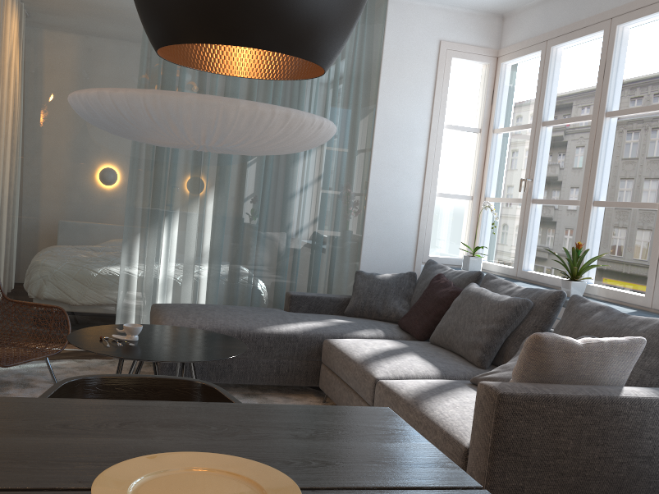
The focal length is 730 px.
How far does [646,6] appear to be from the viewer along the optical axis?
4172mm

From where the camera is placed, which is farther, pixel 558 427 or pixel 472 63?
pixel 472 63

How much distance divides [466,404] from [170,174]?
2997 millimetres

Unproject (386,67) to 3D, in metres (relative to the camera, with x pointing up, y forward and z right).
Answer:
(1.35, 5.55, 0.43)

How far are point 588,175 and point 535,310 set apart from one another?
1163 mm

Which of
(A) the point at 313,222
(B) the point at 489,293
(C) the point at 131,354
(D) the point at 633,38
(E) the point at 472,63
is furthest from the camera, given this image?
(E) the point at 472,63

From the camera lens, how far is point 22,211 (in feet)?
16.2

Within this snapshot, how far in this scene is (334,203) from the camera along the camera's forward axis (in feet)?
18.1

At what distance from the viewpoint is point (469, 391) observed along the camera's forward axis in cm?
324

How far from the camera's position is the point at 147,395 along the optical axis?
202 cm

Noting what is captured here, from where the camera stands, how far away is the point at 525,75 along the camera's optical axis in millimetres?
30369

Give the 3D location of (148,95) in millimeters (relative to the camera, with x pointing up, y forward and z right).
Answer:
(696, 3358, -832)

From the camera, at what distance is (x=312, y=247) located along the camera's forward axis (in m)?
5.51

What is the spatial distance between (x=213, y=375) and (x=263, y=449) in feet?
9.15

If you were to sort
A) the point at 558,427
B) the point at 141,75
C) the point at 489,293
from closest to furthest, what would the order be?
the point at 558,427, the point at 489,293, the point at 141,75

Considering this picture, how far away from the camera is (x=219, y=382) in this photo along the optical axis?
4243 mm

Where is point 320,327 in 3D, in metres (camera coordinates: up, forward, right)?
(-0.50, 4.55, -0.06)

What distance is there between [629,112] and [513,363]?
182 centimetres

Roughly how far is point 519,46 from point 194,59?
4.63 meters

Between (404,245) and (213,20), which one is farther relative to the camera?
(404,245)

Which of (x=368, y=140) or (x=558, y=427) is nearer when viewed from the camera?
(x=558, y=427)

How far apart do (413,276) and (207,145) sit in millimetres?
1992

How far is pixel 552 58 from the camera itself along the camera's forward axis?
21.6m
